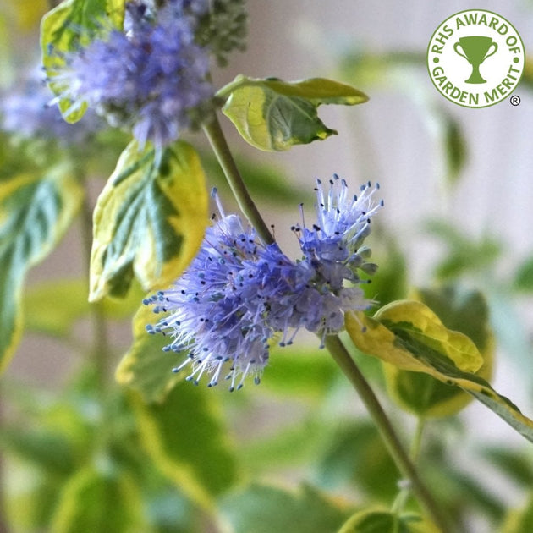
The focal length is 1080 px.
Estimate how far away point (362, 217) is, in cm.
20.4
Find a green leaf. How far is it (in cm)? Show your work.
Pixel: (148, 219)
Edge pixels: (112, 295), (184, 143)
Span in the image = sqrt((184 - 112)^2 + (295 - 143)^2) = 168 px
True span ≈ 3.1 cm
Distance from the camera = focal length * true span / span in the image = 1080 * 3.1 / 168 = 19.9 cm
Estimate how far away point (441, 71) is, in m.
0.237
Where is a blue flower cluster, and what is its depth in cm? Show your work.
Pixel: (266, 288)
Edge pixels: (167, 348), (381, 205)
Span in the image = sqrt((381 - 167)^2 + (348 - 205)^2) = 257 px
True span ≈ 4.9 cm
Distance from the camera = focal length * true span / span in the image = 1080 * 4.9 / 257 = 20.6 cm
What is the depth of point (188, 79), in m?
0.189
